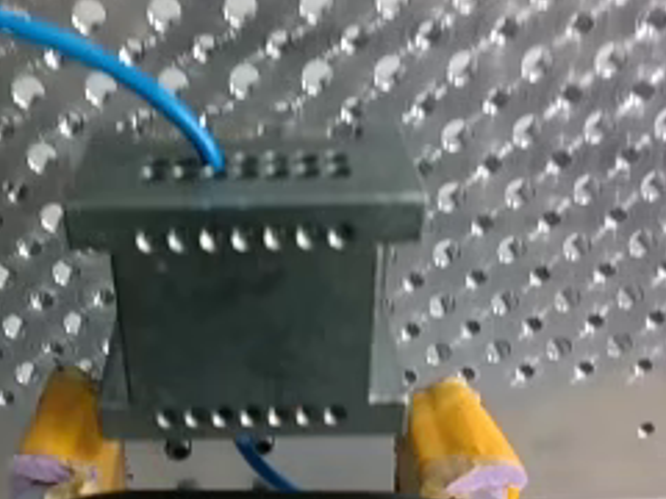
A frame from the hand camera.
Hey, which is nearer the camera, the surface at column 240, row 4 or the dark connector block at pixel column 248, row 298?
The dark connector block at pixel column 248, row 298.

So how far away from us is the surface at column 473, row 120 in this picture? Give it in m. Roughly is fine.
0.24 metres.

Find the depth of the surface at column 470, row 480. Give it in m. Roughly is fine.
0.11 metres.

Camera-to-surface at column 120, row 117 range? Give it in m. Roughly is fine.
0.23 metres.

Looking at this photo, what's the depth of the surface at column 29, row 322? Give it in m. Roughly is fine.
0.26 metres.

